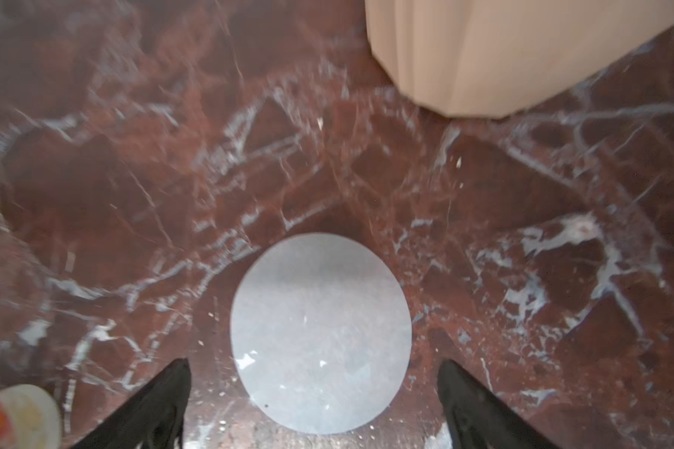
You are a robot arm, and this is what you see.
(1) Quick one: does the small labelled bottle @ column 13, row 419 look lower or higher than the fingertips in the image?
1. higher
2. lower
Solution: 2
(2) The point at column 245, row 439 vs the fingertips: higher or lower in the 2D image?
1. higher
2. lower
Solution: 2
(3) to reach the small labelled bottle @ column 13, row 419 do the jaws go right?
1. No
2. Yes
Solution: 1
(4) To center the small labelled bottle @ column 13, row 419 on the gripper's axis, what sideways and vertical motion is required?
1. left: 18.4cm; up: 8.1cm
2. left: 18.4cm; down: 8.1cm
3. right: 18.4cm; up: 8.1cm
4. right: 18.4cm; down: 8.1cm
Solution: 2
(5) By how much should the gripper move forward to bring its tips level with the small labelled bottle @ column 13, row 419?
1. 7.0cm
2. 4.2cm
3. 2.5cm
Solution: 3
